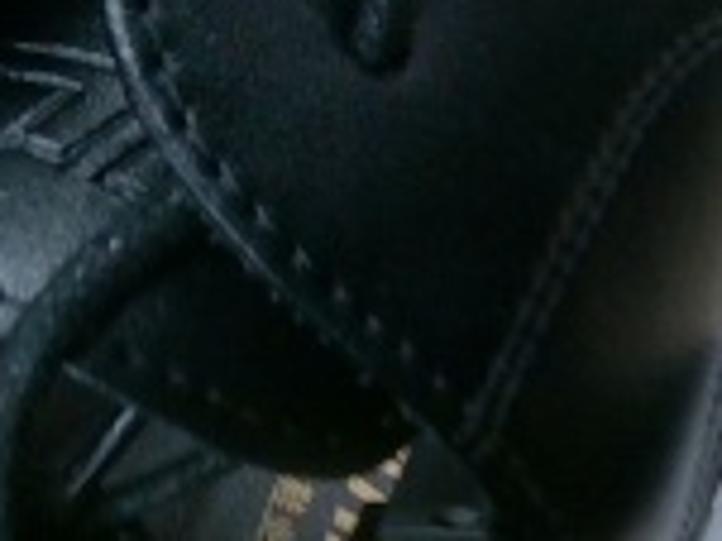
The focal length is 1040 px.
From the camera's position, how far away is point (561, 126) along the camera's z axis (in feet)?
0.330

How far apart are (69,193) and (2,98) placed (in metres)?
0.013

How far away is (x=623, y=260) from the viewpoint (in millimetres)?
105

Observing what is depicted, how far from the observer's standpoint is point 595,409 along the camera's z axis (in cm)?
10.5

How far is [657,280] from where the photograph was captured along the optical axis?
0.355 ft

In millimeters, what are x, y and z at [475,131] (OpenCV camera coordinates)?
(11, -13, 97)

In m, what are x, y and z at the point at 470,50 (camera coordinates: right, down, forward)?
(0.010, -0.020, 0.097)

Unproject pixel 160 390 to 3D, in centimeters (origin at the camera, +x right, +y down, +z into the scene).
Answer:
(-1.7, 1.1, 9.9)

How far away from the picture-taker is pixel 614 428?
0.350 feet

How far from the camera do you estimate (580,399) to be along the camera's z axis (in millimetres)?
104

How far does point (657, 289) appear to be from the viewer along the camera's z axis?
10.9cm

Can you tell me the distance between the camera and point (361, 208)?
0.301 feet

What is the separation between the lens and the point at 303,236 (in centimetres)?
8.9

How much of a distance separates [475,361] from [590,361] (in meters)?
0.015
